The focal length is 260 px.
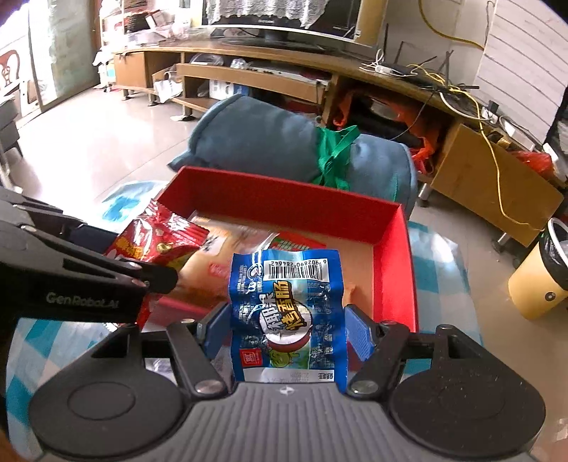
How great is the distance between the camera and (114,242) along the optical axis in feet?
0.549

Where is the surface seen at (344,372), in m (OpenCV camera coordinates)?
(0.031, 0.065, 0.125)

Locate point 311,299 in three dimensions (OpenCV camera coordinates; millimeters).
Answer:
(13, 27, 137)

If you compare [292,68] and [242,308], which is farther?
[292,68]

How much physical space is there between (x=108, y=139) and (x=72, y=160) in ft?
0.713

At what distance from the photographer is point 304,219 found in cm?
33.6

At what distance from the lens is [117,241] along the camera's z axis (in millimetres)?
168

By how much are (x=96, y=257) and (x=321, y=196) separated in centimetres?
25.7

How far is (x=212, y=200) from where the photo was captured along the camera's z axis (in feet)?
1.116

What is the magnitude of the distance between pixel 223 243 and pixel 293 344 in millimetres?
125

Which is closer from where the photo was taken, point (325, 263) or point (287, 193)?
point (325, 263)

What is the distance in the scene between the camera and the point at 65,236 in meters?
0.134

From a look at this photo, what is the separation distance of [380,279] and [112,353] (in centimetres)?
29.2

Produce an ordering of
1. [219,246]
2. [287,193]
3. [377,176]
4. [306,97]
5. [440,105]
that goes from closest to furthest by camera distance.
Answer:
[219,246] < [287,193] < [377,176] < [440,105] < [306,97]

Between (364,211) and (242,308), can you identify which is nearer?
(242,308)

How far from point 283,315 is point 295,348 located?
0.72 inches

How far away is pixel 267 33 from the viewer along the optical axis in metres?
0.889

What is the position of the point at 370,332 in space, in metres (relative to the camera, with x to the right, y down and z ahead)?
(0.033, 0.033, 0.096)

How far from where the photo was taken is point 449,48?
0.664 meters

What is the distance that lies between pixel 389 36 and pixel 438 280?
3.398 feet

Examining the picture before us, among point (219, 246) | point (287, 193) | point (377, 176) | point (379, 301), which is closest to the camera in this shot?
point (219, 246)

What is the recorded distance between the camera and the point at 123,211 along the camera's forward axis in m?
0.348

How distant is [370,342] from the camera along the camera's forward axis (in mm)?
94
